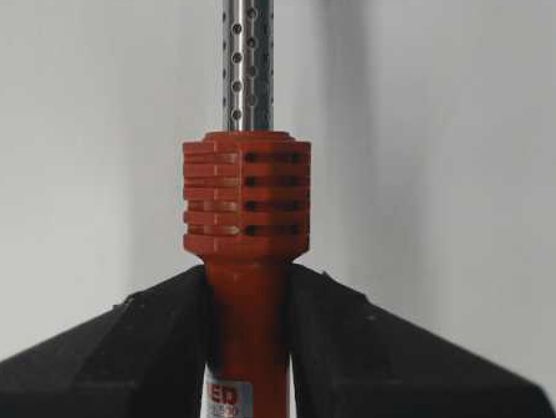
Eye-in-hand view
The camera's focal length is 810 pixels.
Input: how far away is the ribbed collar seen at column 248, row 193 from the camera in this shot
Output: 0.145 m or so.
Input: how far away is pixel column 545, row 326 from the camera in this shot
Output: 0.227 m or so.
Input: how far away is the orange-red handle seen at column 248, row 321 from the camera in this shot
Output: 0.148 m or so.
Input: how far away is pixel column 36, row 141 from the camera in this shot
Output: 0.197 m or so.
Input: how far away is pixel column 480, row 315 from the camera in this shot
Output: 0.223 m or so.
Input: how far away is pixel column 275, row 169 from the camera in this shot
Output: 0.147 m or so.
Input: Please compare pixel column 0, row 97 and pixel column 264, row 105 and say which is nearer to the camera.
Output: It looks like pixel column 264, row 105 is nearer.
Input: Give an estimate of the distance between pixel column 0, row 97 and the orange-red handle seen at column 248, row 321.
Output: About 0.090 m.
